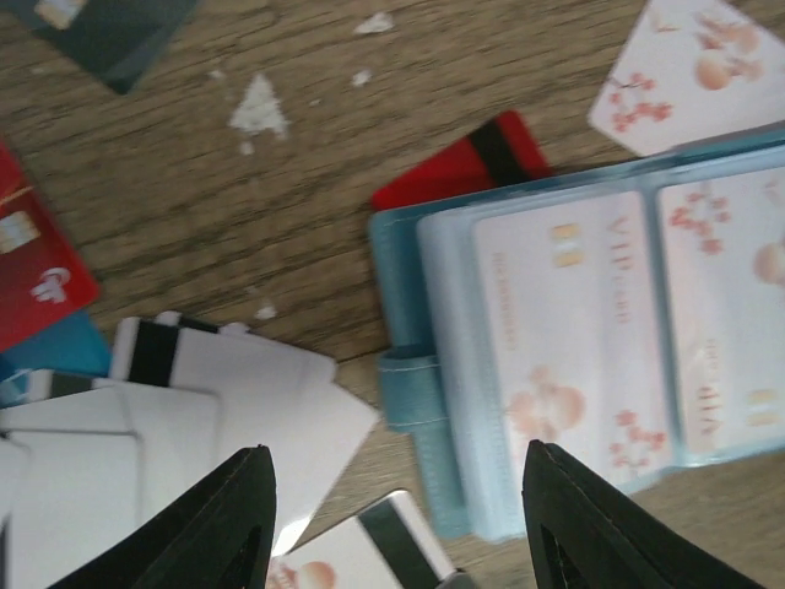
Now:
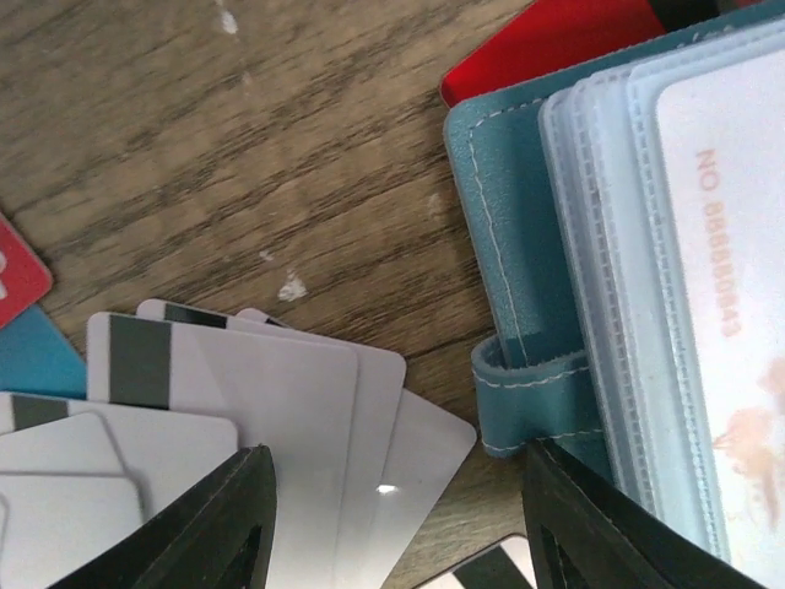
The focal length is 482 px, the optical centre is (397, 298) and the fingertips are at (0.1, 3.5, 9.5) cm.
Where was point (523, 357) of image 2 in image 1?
[406, 355]
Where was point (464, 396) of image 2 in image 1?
[371, 390]
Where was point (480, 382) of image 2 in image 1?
[381, 371]
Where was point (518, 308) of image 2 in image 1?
[405, 332]
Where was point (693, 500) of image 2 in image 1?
[493, 446]
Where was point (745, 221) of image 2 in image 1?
[518, 290]
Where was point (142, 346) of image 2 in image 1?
[157, 343]
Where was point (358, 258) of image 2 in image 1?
[311, 295]
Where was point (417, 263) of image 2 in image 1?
[348, 301]
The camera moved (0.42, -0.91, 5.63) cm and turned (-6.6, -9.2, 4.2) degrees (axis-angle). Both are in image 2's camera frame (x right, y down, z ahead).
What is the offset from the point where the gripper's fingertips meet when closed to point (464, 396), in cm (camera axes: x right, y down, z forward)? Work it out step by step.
In image 1: (371, 390)
Lens distortion: small
Corrected for the turn = (371, 390) rotated by (6.6, 9.2, -4.2) degrees = (453, 333)
Parallax in y = 333 - 396 = -63 px
Pixels from centre = 333 - 298 = 35 px
Depth = (focal length * move down - pixels from centre * move ahead) / parallax = (482 * (-0.91) - 35 * 5.63) / (-63) = (-438.62 - 197.05) / (-63) = -635.67 / (-63) = 10.1 cm
Right of the camera = (x - centre x) * depth / focal length = (464 - 397) * 10.1 / 482 = 1.4 cm
Down from the camera = (y - centre y) * depth / focal length = (396 - 298) * 10.1 / 482 = 2.1 cm
From the fingertips = (right, down, depth) - fingertips = (1.4, 2.1, 10.1) - (0.1, 3.5, 9.5) = (1.3, -1.4, 0.6) cm
Is that point where the fingertips would close? maybe
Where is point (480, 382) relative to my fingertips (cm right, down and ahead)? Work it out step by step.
In image 1: (381, 371)
Lens distortion: small
Corrected for the turn = (381, 371) rotated by (6.6, 9.2, -4.2) degrees = (462, 313)
Parallax in y = 313 - 382 = -69 px
Pixels from centre = 313 - 298 = 15 px
Depth = (focal length * move down - pixels from centre * move ahead) / parallax = (482 * (-0.91) - 15 * 5.63) / (-69) = (-438.62 - 84.45) / (-69) = -523.07 / (-69) = 7.6 cm
Right of the camera = (x - centre x) * depth / focal length = (480 - 397) * 7.6 / 482 = 1.3 cm
Down from the camera = (y - centre y) * depth / focal length = (382 - 298) * 7.6 / 482 = 1.3 cm
From the fingertips = (right, down, depth) - fingertips = (1.3, 1.3, 7.6) - (0.1, 3.5, 9.5) = (1.2, -2.2, -1.9) cm
Is that point where the fingertips would close? no
